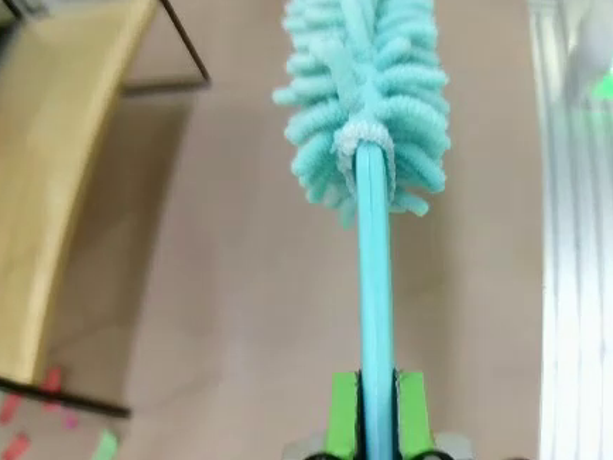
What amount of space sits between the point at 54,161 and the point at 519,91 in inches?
19.20

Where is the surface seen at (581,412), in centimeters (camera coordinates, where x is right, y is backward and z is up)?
(31.5, -50.7, -21.1)

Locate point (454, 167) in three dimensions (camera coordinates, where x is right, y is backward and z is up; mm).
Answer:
(152, -514, 66)

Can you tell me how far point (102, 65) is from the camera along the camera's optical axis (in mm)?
456

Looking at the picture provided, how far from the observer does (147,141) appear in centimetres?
61.6

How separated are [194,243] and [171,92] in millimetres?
222

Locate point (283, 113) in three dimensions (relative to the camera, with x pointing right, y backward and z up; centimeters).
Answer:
(-2.8, -58.6, 13.5)

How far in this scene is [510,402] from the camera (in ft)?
1.351

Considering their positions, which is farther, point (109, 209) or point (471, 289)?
point (109, 209)

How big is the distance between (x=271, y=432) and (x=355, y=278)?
0.546ft

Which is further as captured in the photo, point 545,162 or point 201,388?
point 545,162

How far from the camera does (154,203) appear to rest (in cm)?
57.7

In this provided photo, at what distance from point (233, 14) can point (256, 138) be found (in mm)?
224

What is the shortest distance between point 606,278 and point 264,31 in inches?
21.45

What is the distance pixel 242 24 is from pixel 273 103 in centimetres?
15.6

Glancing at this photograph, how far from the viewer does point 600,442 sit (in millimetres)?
487

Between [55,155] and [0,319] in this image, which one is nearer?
[0,319]

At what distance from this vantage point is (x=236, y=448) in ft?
1.475

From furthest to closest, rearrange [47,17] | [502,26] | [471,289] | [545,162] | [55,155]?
[545,162] → [502,26] → [47,17] → [471,289] → [55,155]

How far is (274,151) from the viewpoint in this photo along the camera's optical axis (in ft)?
1.865

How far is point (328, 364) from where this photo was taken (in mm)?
463

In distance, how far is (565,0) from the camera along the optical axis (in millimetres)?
738

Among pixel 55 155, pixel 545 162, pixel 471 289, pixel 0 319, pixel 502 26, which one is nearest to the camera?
pixel 0 319
